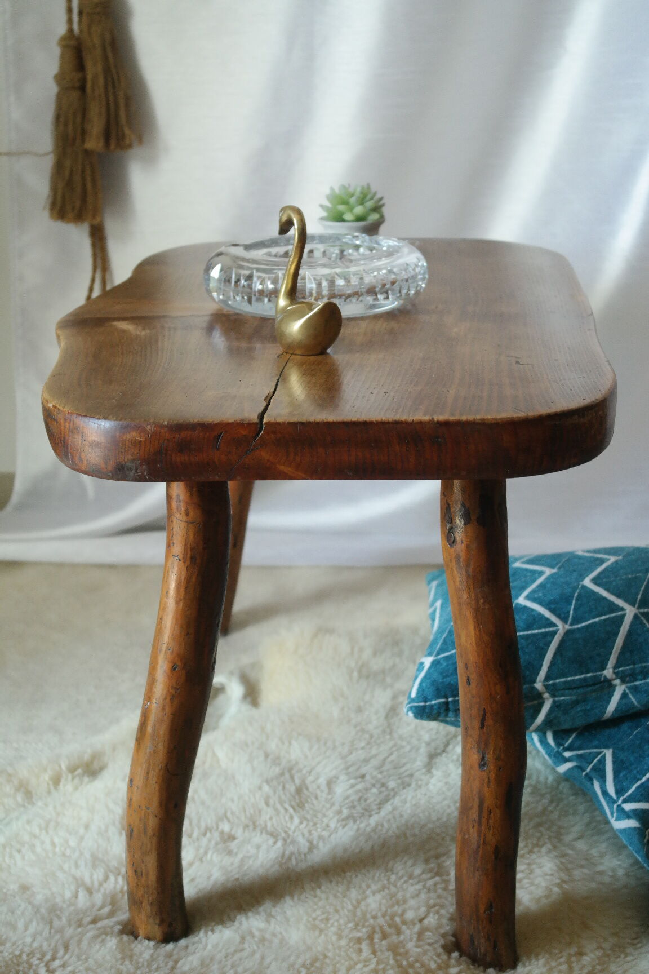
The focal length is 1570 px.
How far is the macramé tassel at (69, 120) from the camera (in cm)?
175.8
